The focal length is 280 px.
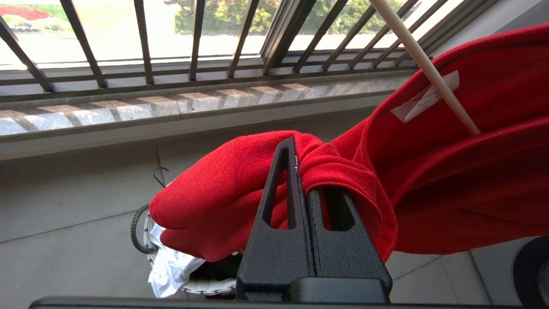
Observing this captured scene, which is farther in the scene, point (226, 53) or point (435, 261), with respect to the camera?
point (435, 261)

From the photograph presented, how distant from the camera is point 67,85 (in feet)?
2.59

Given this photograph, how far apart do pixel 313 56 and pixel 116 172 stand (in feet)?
2.92

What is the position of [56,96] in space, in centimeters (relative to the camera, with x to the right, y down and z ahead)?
(-62.0, -17.6, 78.5)

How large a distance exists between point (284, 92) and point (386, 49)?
47.3cm

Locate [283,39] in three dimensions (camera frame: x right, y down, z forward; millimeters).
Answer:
(26, -361, 840)

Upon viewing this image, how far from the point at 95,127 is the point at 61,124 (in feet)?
0.28

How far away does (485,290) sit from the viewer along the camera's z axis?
4.916ft

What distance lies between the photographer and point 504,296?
1.39 metres

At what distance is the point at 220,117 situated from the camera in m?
1.06

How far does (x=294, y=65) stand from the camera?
105.0 cm

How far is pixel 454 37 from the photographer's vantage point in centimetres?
121.1

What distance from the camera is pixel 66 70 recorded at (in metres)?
0.78

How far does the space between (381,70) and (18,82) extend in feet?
4.23

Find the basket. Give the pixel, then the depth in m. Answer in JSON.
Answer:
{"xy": [148, 240], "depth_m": 0.748}

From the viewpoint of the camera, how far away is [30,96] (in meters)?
0.76

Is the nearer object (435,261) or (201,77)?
(201,77)
